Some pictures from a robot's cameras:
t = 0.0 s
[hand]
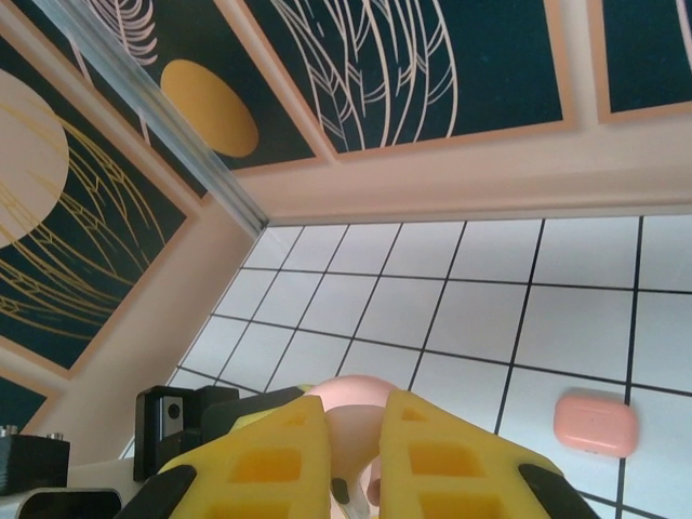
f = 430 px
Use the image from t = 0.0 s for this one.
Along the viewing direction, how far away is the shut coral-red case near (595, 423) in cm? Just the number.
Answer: 34.7
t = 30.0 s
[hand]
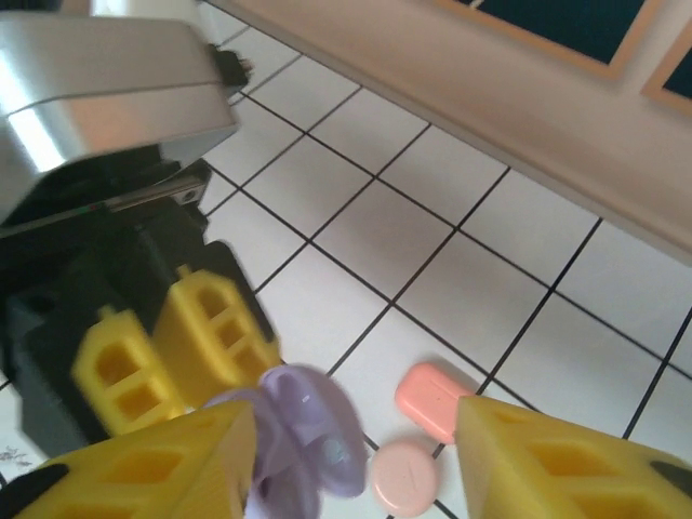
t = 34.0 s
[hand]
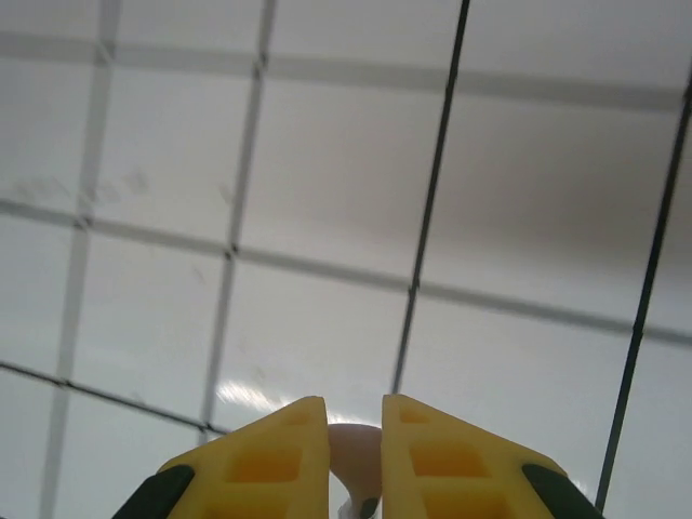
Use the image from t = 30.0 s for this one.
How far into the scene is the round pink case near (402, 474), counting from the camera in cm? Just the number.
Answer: 29.1
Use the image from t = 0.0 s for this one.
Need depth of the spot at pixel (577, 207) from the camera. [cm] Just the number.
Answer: 51.6
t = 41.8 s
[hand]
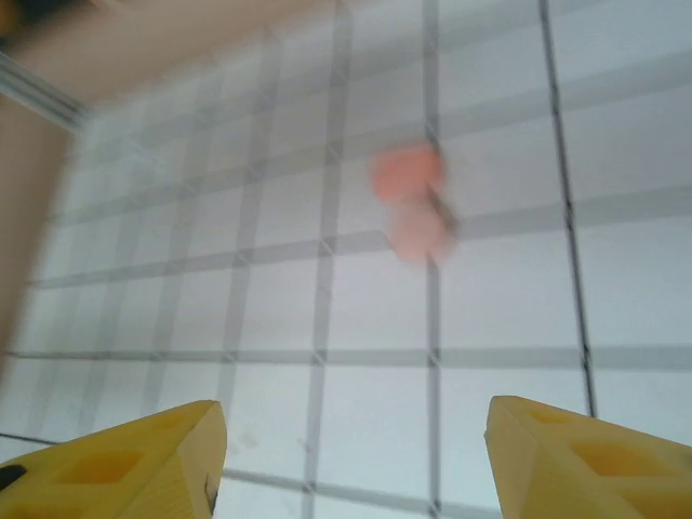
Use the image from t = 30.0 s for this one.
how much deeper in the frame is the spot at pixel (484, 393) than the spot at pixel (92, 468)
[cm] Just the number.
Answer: 27.0
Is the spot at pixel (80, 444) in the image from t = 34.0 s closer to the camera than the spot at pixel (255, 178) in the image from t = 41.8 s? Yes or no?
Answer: yes
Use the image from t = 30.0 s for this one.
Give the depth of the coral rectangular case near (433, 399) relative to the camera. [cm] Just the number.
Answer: 31.4
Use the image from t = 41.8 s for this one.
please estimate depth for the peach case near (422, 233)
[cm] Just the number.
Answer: 35.4
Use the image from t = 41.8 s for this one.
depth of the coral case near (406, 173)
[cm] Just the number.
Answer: 35.7
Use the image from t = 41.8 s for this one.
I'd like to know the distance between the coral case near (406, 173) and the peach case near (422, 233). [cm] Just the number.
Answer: 5.2
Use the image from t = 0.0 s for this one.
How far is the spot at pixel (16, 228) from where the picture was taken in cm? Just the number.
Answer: 57.2
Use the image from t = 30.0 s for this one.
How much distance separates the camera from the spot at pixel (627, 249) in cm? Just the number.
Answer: 38.9
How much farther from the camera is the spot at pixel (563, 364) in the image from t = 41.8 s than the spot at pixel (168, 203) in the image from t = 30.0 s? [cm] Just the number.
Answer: 14.0
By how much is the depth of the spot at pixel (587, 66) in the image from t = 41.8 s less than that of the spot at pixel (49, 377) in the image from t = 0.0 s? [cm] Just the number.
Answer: 27.3
